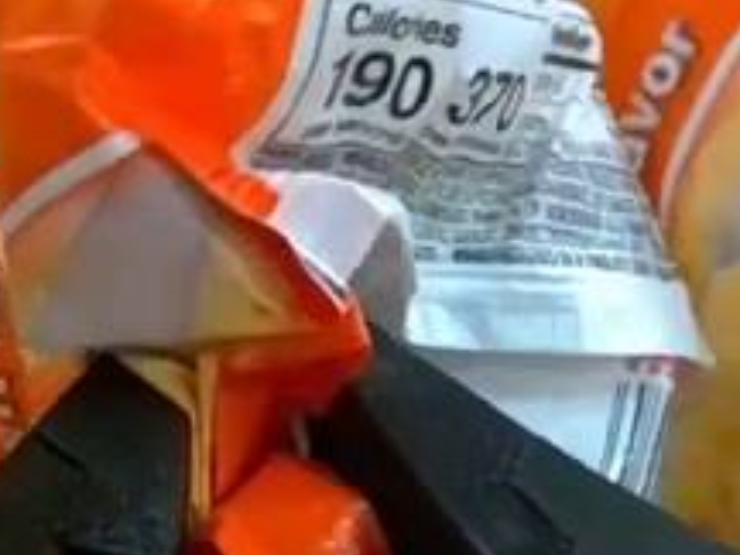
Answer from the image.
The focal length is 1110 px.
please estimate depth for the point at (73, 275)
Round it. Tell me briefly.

9 cm, roughly.

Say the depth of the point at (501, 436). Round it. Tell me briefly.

8 cm, roughly.

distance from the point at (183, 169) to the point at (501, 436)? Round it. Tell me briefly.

Roughly 3 cm.

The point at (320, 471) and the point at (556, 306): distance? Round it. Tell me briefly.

About 3 cm.

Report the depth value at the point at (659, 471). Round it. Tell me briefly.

About 12 cm from the camera.

